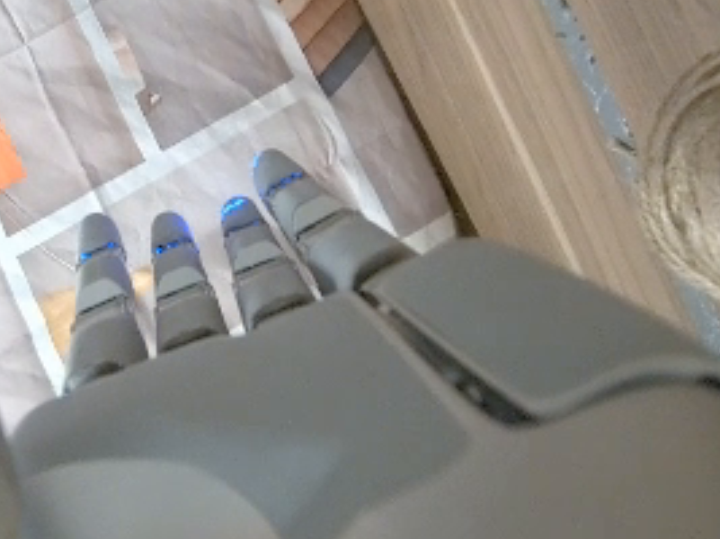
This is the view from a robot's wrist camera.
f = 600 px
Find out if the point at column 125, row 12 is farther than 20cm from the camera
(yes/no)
Yes
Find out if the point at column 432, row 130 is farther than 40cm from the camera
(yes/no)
Yes
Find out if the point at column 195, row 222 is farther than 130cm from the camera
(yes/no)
No
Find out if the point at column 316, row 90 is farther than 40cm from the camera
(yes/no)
Yes
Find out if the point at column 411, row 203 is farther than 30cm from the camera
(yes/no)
Yes
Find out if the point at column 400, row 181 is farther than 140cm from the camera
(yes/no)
No
